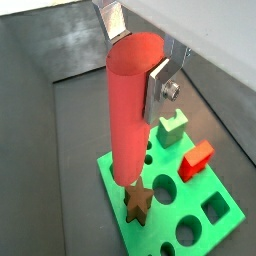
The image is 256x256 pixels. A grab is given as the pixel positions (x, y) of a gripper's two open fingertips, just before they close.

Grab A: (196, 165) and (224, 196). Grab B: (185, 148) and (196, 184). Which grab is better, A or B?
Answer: B

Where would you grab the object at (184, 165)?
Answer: [[182, 153], [206, 173]]

